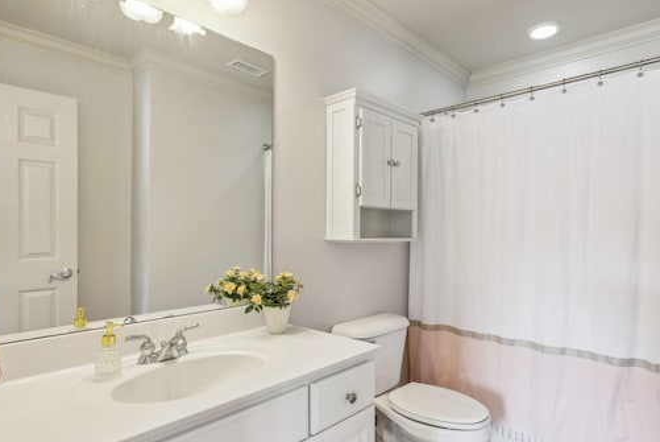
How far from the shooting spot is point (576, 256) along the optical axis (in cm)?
177

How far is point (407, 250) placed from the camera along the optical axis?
243 centimetres

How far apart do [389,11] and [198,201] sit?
1528mm

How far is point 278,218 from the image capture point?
5.59 feet

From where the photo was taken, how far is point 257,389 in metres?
0.97

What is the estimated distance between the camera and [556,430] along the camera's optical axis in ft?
5.84

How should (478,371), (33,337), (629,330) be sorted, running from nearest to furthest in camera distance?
1. (33,337)
2. (629,330)
3. (478,371)

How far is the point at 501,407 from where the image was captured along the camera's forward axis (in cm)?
196

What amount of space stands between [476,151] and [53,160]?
187 centimetres

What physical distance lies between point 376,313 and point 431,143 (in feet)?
3.44

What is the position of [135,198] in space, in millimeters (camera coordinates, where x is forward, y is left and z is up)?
(1323, 649, 72)

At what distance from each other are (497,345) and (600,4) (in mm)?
1882

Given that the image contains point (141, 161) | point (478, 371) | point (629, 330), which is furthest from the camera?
point (478, 371)

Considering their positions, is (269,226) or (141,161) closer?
(141,161)

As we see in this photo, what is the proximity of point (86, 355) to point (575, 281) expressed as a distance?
6.48ft

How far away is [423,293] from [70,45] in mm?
1958

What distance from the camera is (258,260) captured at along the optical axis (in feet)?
5.36

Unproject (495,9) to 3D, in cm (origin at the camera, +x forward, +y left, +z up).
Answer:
(213, -91, 115)

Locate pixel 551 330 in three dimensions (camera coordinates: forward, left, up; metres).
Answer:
(1.81, -1.08, -0.53)

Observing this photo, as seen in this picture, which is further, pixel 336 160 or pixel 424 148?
pixel 424 148

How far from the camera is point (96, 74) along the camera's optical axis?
1.26 meters

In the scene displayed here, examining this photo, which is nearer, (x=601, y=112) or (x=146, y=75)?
(x=146, y=75)

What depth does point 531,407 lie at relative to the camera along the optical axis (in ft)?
6.12
